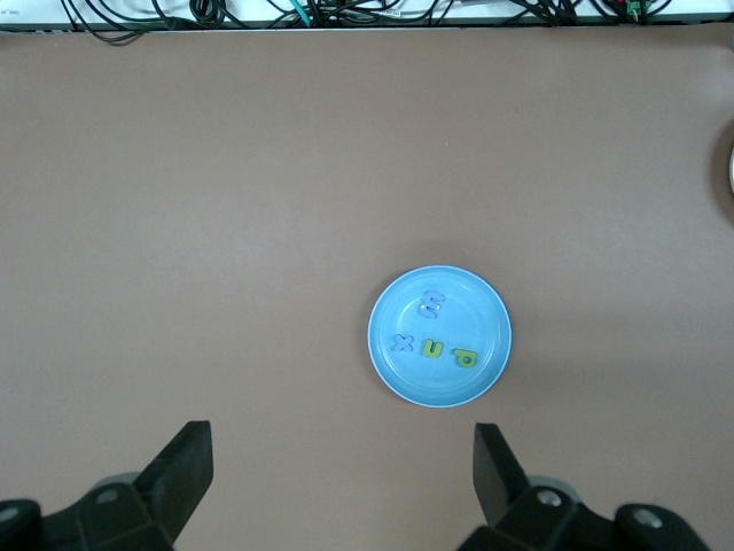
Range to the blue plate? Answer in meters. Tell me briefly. Somewhere near 0.643 m.
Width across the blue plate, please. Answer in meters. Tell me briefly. The blue plate: about 0.199 m.
